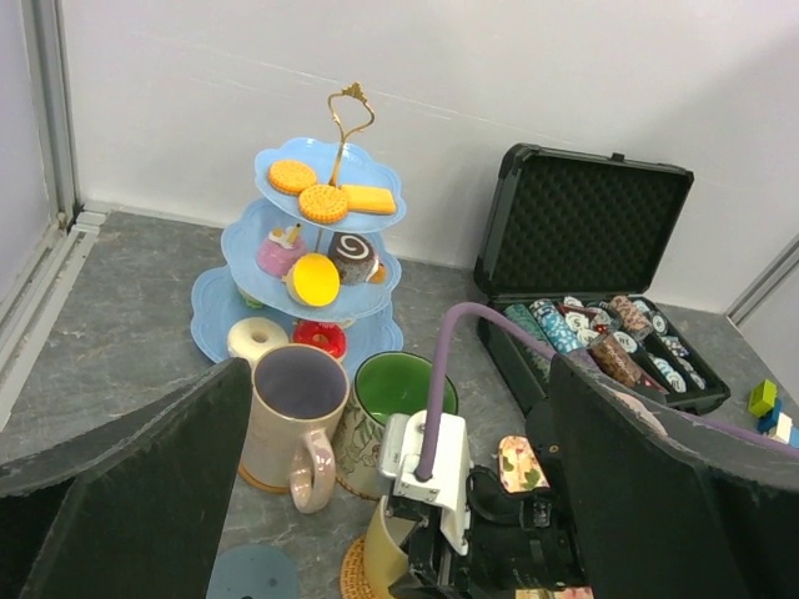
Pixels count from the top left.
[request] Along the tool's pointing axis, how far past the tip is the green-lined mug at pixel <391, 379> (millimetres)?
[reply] 199 millimetres
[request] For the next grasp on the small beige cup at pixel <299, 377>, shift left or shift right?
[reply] Left
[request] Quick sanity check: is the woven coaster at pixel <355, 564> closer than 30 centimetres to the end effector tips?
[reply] No
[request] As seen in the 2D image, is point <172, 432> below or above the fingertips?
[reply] Below
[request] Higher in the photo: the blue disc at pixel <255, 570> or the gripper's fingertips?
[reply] The gripper's fingertips
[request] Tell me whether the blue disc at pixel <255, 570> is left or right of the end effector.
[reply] Left
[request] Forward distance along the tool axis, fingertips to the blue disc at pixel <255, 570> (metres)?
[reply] 0.034 metres
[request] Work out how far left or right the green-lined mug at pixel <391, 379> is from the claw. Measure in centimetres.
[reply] Left: 1.1 centimetres
